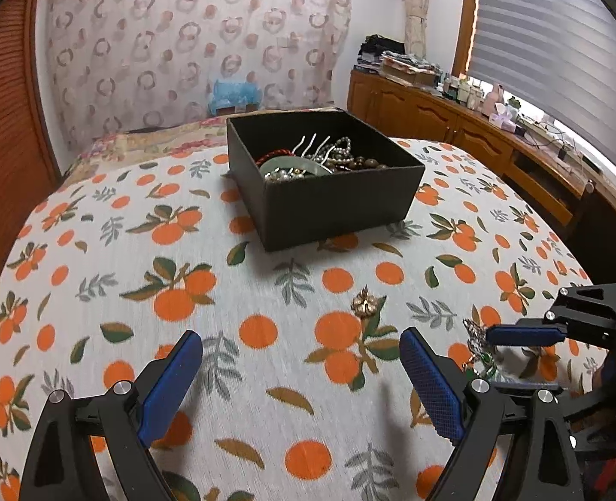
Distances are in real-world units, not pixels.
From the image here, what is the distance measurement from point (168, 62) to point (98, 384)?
2042 mm

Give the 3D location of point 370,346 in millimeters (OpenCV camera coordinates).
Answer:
(36, 54, 140)

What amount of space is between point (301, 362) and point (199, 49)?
2072 mm

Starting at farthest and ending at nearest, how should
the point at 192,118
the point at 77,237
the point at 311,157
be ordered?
the point at 192,118
the point at 311,157
the point at 77,237

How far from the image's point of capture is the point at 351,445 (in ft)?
0.330

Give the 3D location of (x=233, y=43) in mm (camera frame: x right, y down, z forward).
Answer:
(-526, -1509, 1424)

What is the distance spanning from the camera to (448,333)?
0.492 feet

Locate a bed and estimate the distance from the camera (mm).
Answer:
(152,139), 1018 mm

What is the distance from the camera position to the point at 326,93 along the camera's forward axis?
6.253 ft

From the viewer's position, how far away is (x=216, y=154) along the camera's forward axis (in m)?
0.278

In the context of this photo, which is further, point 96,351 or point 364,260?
point 364,260

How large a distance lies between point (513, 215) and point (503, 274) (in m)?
0.143

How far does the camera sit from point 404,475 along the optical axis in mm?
88

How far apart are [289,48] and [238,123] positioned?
6.445 feet

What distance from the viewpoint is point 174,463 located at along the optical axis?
82 millimetres

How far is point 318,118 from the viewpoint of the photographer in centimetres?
25.1

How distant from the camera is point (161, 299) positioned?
0.477ft

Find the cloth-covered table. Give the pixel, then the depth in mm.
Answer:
(87, 247), 165 mm

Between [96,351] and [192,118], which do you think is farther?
[192,118]
